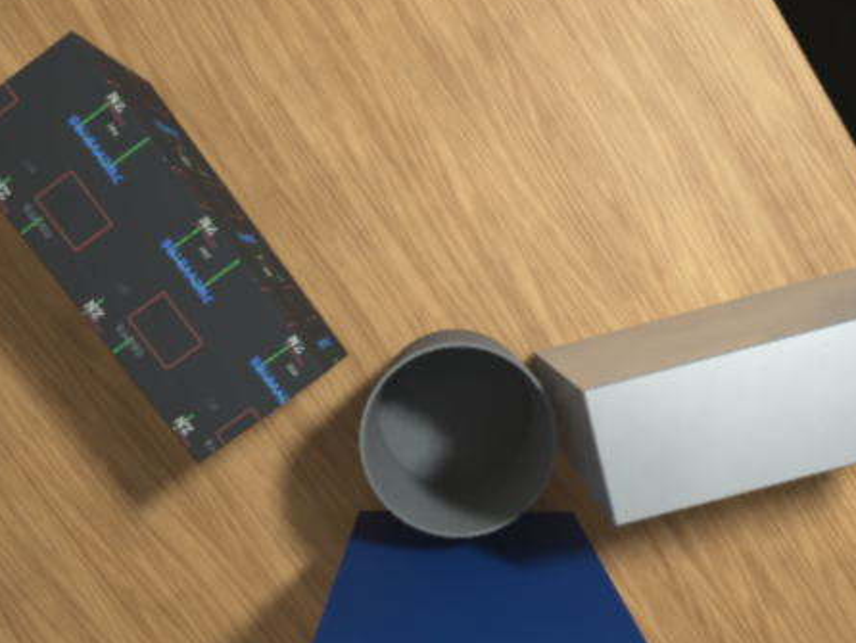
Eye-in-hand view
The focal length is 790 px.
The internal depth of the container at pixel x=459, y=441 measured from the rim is 8.6 centimeters.
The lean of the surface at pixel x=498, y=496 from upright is 0°.
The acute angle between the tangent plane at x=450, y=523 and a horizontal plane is 89°.
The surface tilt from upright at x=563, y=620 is 0°.
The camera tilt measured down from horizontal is 87°.
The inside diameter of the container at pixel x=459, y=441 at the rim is 8.6 centimeters.
